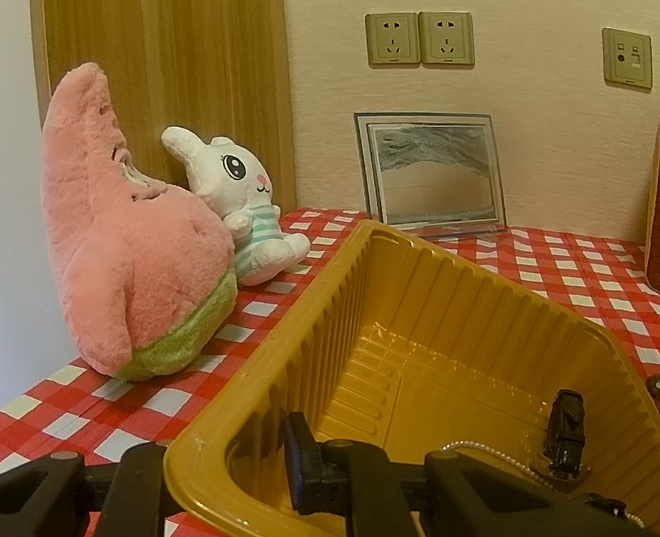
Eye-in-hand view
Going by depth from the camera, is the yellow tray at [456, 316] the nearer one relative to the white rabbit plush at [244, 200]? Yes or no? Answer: yes
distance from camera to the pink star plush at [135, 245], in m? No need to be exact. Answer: approximately 0.30 m
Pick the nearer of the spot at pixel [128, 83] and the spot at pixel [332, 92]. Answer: the spot at pixel [128, 83]
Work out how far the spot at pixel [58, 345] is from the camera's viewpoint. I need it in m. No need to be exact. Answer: approximately 0.43 m
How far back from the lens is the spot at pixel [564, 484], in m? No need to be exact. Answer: approximately 0.23 m
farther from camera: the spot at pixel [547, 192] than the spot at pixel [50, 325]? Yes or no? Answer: yes
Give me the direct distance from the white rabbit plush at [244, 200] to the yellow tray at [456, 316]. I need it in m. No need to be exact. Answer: approximately 0.26 m
